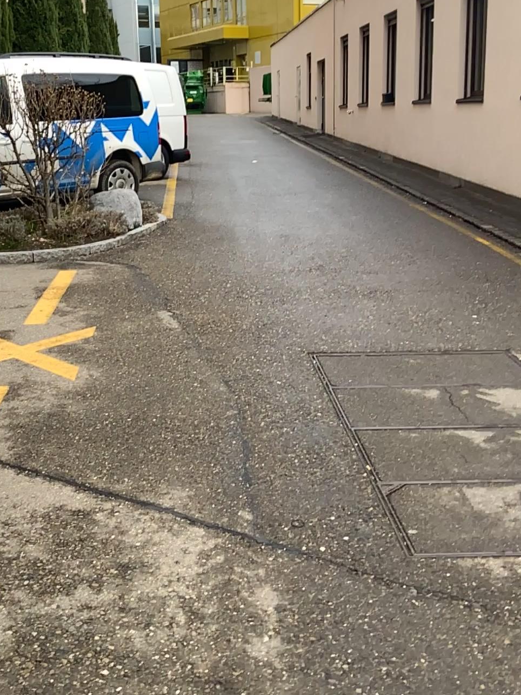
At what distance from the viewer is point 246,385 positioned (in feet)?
14.5

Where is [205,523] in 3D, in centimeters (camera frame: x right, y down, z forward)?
(-19, 62, 309)

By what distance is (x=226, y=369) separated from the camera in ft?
15.3

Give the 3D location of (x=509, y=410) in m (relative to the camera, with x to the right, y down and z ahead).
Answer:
(1.17, 0.29, 4.13)

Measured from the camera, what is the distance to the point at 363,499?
3299 mm

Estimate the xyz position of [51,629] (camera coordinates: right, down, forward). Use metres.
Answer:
(-0.59, 0.79, 2.48)

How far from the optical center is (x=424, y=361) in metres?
4.78

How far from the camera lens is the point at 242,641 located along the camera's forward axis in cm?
246

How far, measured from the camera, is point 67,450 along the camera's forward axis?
143 inches

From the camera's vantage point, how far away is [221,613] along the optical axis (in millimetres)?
2583

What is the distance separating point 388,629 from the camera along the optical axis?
8.32 feet

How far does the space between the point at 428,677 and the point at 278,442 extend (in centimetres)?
156

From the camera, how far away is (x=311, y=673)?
2.34m

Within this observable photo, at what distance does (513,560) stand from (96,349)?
274 centimetres
